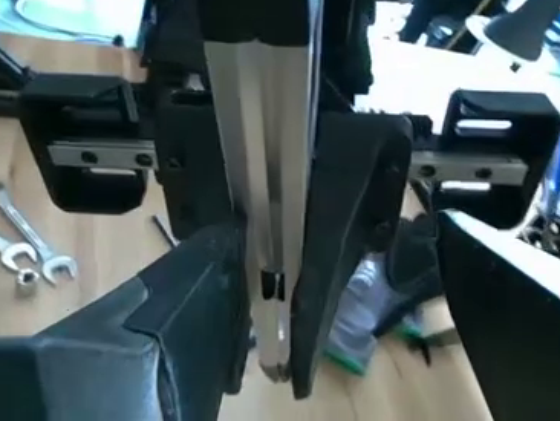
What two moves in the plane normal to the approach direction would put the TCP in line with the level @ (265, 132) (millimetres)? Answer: 17 millimetres left / 24 millimetres up
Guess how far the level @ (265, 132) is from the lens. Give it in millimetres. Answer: 99 millimetres
